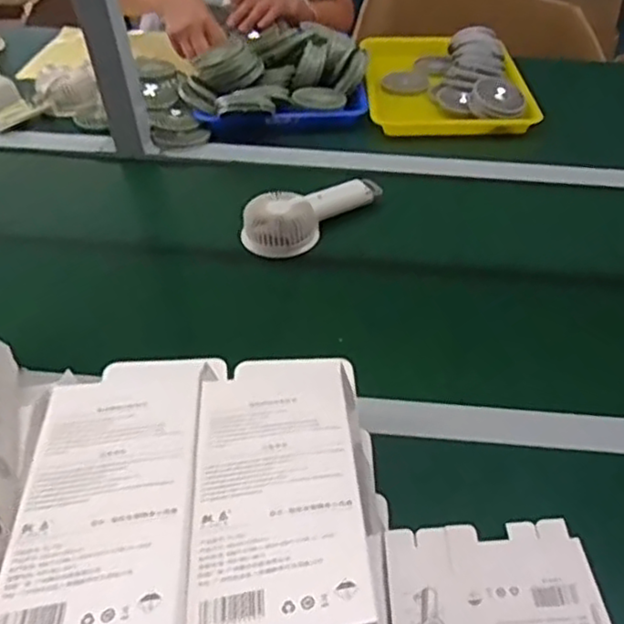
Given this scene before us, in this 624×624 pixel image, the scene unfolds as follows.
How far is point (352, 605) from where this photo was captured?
32.7cm

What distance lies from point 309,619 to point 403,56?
1.054 meters

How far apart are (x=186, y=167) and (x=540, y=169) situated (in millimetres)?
494

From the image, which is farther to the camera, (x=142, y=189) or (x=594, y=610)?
(x=142, y=189)

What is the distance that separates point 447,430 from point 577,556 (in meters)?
0.153

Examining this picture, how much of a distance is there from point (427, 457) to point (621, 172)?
0.546 metres

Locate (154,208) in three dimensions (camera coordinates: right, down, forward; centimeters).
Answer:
(-22.7, -15.1, 104.2)

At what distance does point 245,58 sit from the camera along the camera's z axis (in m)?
1.001

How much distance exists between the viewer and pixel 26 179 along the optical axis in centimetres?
101.0

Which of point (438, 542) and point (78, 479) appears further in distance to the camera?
point (438, 542)

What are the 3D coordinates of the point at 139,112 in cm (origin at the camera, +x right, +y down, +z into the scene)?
(-22.4, -26.2, 94.6)

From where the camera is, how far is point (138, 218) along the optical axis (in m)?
1.045

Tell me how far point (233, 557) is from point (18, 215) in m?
0.830

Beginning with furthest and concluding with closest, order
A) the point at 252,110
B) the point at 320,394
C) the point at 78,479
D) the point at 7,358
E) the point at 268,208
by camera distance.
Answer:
the point at 252,110 > the point at 268,208 > the point at 7,358 > the point at 320,394 > the point at 78,479

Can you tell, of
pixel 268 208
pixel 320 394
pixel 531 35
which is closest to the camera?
pixel 320 394

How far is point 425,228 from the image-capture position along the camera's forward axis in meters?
0.875

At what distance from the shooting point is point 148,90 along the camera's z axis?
1019 millimetres

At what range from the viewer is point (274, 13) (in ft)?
3.758

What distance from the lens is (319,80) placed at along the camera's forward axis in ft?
3.429

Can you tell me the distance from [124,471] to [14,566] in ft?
0.239

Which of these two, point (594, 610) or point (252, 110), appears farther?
point (252, 110)

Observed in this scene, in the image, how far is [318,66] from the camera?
1038mm

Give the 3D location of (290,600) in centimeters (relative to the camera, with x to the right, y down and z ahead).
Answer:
(-1.0, 14.4, 33.3)
